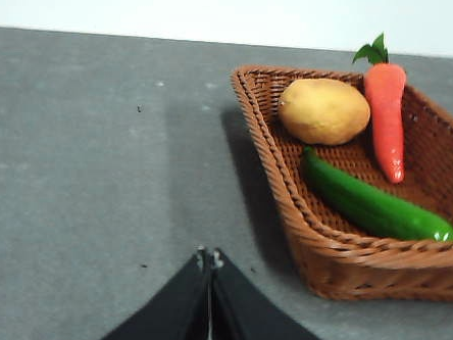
<question>In order to align with the wicker basket at [284, 190], should the arm translate left or right?</question>
<answer>For the wicker basket at [284, 190], it's right.</answer>
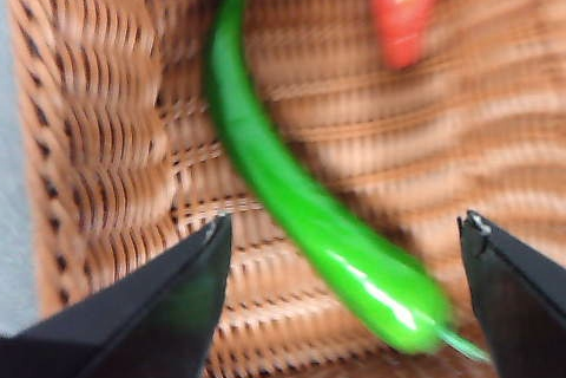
<question>In order to align with the pepper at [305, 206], should the arm translate left or right?</question>
<answer>For the pepper, it's left.</answer>
